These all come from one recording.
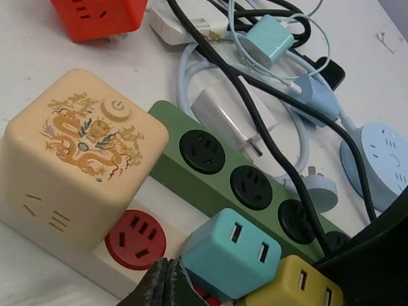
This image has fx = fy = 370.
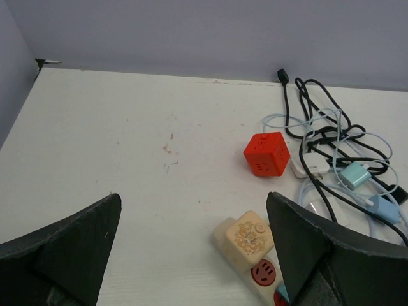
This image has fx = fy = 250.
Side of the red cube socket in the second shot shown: right.
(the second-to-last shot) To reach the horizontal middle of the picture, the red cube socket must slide right.
